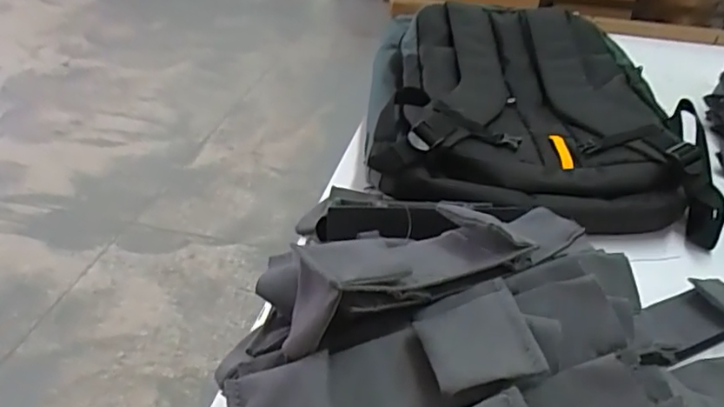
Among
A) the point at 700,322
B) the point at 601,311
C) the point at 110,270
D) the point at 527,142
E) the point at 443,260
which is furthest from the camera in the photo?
the point at 110,270

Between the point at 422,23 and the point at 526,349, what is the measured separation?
72.4cm

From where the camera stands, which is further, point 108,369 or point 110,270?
point 110,270

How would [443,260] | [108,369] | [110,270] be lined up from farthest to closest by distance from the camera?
1. [110,270]
2. [108,369]
3. [443,260]

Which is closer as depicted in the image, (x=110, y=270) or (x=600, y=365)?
(x=600, y=365)

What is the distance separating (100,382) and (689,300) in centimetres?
133.5

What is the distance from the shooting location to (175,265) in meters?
1.799

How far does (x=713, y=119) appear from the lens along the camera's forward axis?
0.790 metres

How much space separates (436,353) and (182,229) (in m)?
1.909

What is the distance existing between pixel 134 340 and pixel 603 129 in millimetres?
1316

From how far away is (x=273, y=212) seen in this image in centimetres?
205.2

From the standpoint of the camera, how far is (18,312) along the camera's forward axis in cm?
167.4

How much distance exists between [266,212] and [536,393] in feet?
6.025

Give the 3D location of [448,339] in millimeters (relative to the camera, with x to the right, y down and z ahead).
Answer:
(40, 64, 278)

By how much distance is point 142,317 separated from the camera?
162.0 centimetres

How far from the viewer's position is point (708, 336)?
471 millimetres

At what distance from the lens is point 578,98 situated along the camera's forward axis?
71.4cm

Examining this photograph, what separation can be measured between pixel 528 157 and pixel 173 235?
160.2cm

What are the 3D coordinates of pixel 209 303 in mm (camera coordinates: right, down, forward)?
(-425, 276, 1662)

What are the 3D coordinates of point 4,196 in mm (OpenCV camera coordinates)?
(-1360, -26, 2286)

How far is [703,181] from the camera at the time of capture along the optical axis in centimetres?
57.8

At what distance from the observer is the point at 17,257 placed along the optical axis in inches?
74.78

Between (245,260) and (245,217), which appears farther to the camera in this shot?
(245,217)
